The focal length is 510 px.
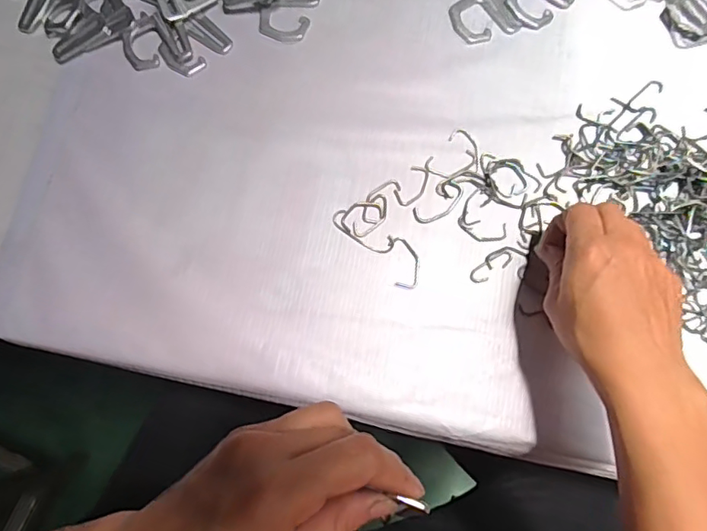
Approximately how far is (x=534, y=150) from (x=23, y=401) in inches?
45.31

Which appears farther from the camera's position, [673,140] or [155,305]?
[673,140]

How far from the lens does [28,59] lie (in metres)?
0.382

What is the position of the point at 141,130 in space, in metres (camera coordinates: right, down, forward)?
(-0.164, -0.104, 0.378)

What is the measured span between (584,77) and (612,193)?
0.098 m

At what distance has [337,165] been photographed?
0.384 metres

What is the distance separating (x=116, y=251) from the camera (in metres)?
0.358

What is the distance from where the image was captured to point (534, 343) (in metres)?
0.378

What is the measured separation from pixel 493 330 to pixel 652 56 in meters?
0.261

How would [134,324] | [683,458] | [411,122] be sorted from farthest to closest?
[411,122]
[134,324]
[683,458]

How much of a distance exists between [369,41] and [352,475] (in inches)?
13.22

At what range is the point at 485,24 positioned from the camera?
41.9 cm

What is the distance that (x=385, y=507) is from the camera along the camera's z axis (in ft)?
0.726

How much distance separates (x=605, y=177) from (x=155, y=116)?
345 mm

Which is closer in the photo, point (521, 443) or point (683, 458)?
point (683, 458)

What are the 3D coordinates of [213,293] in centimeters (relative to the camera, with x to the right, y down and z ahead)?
(-10.1, 2.0, 35.7)

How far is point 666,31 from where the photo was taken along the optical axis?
16.88 inches

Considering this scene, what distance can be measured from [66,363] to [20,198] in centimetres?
87.0

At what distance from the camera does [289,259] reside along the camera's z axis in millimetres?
366

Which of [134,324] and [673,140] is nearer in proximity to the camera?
[134,324]

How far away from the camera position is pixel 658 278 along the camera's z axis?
0.302m

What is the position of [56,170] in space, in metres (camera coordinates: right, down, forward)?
(-0.228, -0.073, 0.372)

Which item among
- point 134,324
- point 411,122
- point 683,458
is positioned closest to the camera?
point 683,458
